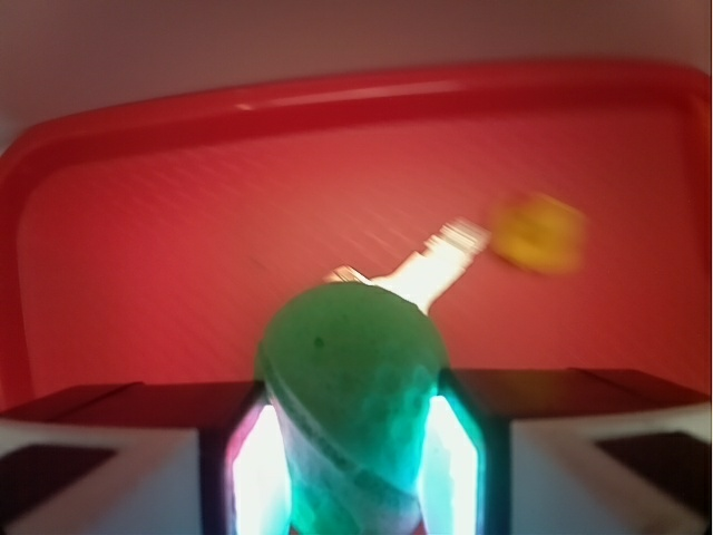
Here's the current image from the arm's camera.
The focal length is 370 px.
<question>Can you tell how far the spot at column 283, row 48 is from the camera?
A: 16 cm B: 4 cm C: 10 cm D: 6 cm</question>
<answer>A</answer>
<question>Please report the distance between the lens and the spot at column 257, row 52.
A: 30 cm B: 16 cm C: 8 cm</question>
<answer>B</answer>
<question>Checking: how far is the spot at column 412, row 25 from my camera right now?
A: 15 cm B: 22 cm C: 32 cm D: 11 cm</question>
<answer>A</answer>
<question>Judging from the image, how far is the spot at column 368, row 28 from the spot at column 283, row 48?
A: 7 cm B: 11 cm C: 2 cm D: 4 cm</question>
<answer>D</answer>
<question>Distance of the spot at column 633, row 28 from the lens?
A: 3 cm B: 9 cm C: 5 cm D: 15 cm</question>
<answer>D</answer>
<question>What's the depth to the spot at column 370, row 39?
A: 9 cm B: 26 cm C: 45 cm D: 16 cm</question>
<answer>D</answer>
